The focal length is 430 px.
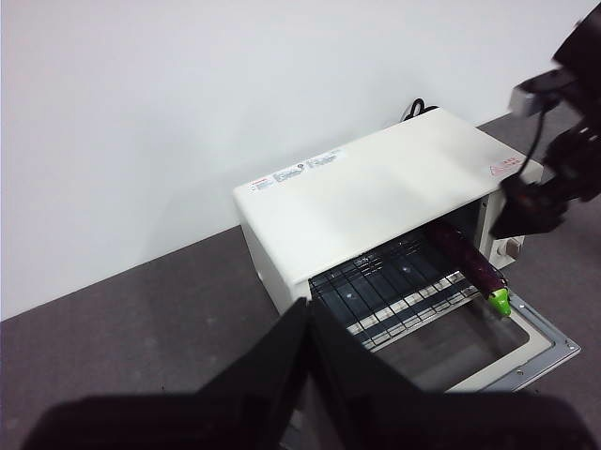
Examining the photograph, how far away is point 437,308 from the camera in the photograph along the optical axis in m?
0.605

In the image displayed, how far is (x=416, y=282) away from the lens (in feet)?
2.113

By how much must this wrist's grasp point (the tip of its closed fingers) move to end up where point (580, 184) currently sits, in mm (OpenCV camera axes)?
(260, -69, 286)

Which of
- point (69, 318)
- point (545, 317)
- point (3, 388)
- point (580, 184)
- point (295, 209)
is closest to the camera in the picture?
point (580, 184)

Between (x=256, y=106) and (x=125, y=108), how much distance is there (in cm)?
21.2

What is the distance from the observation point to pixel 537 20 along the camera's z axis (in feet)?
2.969

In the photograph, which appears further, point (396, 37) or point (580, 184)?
point (396, 37)

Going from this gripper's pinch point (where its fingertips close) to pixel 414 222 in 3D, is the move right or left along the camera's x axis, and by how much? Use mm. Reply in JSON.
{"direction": "right", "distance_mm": 124}

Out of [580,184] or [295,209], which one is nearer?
[580,184]

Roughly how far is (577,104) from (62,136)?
0.657m

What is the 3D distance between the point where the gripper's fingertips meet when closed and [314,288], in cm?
54.8

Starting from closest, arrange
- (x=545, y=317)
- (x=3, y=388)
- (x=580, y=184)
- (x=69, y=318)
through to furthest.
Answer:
(x=580, y=184) < (x=545, y=317) < (x=3, y=388) < (x=69, y=318)

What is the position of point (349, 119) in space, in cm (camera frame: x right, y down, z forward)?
(8.4, -21.1, 84.4)

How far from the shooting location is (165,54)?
2.079 ft

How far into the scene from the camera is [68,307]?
0.762 meters

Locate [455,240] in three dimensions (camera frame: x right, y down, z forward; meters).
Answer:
(0.201, 0.020, 0.579)

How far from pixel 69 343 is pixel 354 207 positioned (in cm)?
52.4

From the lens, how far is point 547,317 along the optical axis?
609 mm

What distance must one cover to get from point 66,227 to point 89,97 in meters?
0.229

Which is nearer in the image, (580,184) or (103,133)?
(580,184)

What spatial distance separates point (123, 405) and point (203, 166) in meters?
0.738

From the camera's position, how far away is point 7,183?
0.641 m

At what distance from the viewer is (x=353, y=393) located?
0.076 metres

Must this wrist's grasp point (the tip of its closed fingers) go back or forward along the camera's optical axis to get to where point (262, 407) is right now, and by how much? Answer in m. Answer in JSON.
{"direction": "back", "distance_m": 0.056}

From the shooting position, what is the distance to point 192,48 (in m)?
0.644

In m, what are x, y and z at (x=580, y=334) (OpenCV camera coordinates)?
(0.371, 0.148, 0.582)

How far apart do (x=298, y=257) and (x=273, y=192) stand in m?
0.135
